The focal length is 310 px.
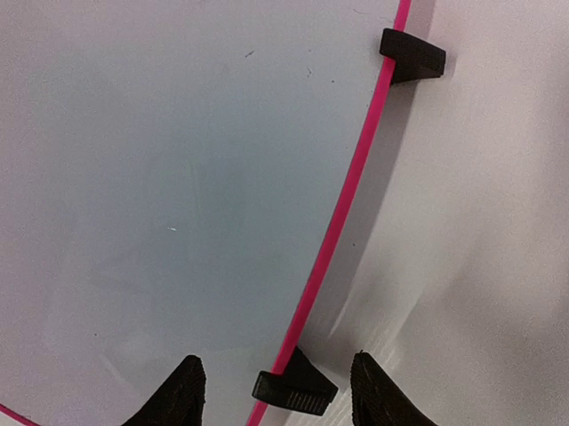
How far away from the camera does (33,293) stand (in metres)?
0.11

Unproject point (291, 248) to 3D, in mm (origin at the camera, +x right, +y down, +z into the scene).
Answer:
(5, 14, 120)

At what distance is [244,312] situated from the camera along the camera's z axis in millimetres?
118

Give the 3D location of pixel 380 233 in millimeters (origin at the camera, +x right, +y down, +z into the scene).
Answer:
(47, 9, 133)

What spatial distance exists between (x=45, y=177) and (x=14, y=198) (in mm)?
21

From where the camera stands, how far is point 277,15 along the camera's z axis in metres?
0.11

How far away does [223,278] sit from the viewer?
117 mm

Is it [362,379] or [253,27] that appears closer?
[362,379]

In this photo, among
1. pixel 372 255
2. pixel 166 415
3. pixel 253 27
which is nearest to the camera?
pixel 166 415

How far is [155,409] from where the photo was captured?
66 mm

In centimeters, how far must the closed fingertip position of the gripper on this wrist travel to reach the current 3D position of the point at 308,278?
3.9

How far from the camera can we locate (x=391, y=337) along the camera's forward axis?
11.4 cm

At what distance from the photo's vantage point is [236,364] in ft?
0.39

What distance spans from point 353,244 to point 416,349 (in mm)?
58

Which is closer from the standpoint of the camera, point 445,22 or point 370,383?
point 370,383

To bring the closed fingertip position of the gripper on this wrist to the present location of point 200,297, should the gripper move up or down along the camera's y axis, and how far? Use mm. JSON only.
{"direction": "up", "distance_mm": 18}

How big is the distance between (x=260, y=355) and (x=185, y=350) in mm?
32

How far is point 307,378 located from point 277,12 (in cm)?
15.8

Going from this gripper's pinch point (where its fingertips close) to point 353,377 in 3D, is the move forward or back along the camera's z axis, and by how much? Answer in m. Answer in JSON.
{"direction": "back", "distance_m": 0.021}

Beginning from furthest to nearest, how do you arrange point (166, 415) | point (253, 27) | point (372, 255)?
point (372, 255)
point (253, 27)
point (166, 415)

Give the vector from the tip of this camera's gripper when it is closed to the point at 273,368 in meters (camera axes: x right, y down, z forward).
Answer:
(-0.004, 0.016, 0.028)

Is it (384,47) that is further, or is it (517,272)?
(384,47)

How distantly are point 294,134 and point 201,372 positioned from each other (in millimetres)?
95

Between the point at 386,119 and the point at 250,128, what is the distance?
0.08 meters

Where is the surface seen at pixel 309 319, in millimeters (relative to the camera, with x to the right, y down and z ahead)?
(16, 54, 149)

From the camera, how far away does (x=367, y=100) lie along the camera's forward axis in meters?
0.12

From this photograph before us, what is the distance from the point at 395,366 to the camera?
108mm
